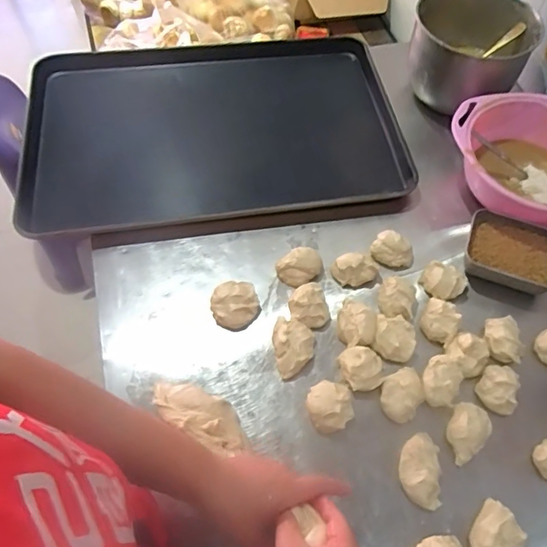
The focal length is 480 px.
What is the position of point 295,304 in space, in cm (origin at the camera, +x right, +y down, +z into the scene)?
(2.9, 4.2, 63.9)

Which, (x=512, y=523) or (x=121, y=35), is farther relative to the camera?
(x=121, y=35)

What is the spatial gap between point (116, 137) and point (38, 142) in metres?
0.137

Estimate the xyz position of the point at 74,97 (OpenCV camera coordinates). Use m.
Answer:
(-0.366, -0.323, 0.940)

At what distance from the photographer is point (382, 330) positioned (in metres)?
0.620

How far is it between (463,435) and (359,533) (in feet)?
0.534

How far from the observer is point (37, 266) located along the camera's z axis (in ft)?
5.485

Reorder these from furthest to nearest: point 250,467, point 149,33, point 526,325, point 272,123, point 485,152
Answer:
point 149,33 > point 272,123 > point 485,152 > point 526,325 > point 250,467

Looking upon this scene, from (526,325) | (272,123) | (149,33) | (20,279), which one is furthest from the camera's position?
(20,279)

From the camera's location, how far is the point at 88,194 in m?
0.870

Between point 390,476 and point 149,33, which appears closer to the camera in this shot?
point 390,476

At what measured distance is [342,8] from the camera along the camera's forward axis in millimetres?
1409

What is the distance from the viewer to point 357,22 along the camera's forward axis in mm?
1430

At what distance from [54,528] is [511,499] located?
0.535 metres

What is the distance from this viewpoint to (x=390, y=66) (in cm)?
99.4

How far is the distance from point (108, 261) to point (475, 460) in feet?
1.842

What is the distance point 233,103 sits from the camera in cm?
93.6

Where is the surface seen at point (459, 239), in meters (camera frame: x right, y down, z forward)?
(0.279, -0.050, 0.708)

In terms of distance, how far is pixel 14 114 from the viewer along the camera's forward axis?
1.355 m

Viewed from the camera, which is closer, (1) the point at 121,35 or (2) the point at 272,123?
(2) the point at 272,123

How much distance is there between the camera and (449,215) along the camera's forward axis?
811mm

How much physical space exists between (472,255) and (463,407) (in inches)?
9.05

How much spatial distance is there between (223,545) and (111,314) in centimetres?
32.7
